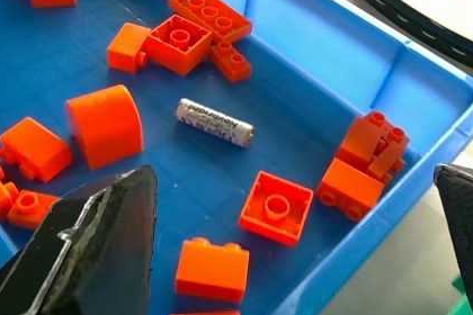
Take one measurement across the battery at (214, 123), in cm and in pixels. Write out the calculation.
Real size ~ 4.6 cm
Endpoints: (177, 108), (251, 138)
Size in the image = sqrt((251 - 177)**2 + (138 - 108)**2) = 80 px
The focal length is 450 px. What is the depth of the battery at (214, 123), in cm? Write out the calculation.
Distance from the camera = focal length * real size / size in the image = 450 * 4.6 / 80 = 25.9 cm
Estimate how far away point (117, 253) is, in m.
0.07
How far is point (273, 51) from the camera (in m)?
0.31
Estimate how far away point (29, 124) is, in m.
0.23
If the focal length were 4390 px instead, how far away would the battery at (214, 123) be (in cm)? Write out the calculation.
Distance from the camera = focal length * real size / size in the image = 4390 * 4.6 / 80 = 252.4 cm
